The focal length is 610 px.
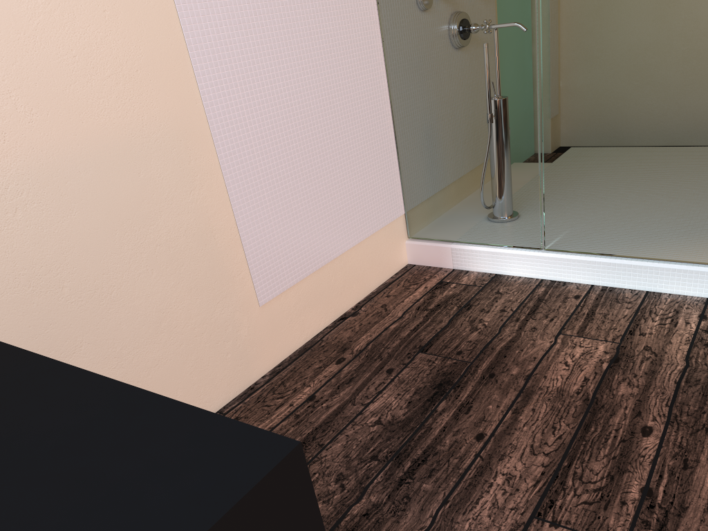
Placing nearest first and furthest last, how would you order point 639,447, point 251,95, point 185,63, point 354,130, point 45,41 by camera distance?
point 45,41, point 639,447, point 185,63, point 251,95, point 354,130

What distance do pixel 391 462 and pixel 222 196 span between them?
99 centimetres

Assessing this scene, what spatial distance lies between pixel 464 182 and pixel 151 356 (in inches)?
61.2

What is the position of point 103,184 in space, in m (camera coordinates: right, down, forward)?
(-0.67, -0.28, 1.63)

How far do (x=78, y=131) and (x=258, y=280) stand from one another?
0.81 m

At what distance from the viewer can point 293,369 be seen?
230cm

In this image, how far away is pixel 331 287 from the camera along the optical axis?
256cm

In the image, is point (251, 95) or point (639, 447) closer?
point (639, 447)

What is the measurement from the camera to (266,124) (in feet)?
6.92

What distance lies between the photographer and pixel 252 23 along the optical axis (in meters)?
2.01

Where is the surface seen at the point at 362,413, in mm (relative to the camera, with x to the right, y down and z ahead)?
(28, 403, 1993)

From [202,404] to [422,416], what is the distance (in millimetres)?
735

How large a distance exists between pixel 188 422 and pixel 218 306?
4.49 feet

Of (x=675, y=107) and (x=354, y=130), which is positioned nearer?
(x=675, y=107)

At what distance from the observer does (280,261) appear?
2262 millimetres

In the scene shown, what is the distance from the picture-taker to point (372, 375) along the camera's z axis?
219cm

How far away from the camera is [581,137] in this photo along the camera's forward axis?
2.35 m

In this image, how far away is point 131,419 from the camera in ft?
2.38

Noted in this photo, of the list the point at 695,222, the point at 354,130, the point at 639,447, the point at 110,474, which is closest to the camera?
the point at 110,474

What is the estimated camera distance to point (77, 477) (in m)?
0.64

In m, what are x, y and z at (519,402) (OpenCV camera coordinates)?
(0.52, 0.35, 1.93)

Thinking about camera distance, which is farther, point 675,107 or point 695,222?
point 695,222

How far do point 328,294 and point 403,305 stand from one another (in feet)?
1.11
